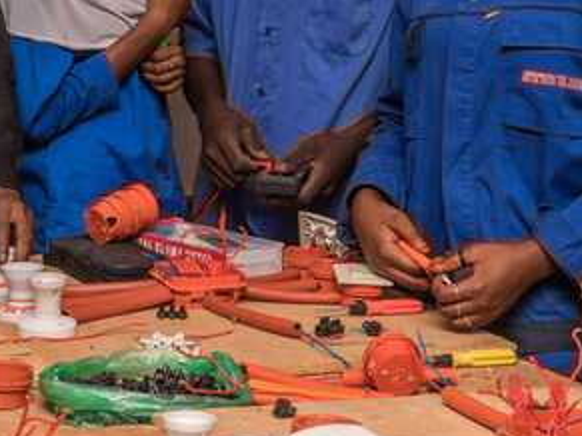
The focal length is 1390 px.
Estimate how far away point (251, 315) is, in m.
2.359
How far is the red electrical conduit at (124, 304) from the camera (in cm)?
240.2
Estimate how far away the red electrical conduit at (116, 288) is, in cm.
245.3
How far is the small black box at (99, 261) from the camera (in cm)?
267.0
